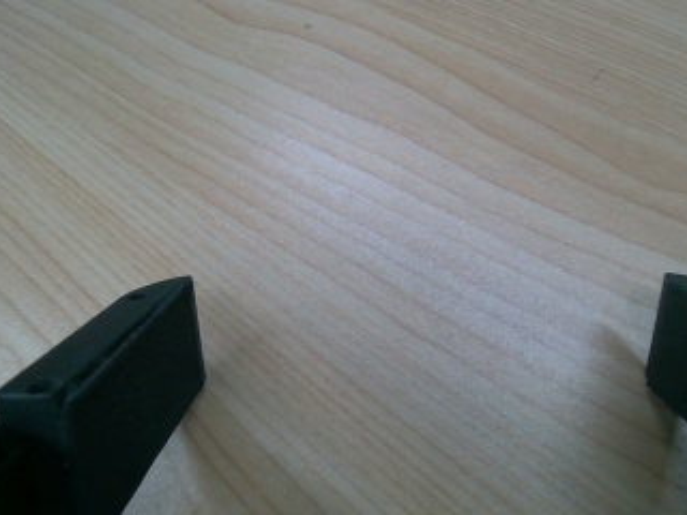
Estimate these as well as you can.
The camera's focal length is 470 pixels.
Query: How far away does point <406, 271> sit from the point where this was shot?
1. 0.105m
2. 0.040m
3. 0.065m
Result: 1. 0.105m
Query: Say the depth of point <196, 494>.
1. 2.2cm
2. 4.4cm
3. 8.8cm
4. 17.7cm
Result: 3. 8.8cm
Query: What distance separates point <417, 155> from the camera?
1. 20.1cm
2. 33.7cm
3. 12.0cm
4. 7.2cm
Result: 3. 12.0cm
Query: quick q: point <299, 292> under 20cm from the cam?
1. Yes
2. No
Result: 1. Yes
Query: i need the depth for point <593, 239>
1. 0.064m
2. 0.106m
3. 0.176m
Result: 2. 0.106m
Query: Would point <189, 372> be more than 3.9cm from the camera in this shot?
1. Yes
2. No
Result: 1. Yes
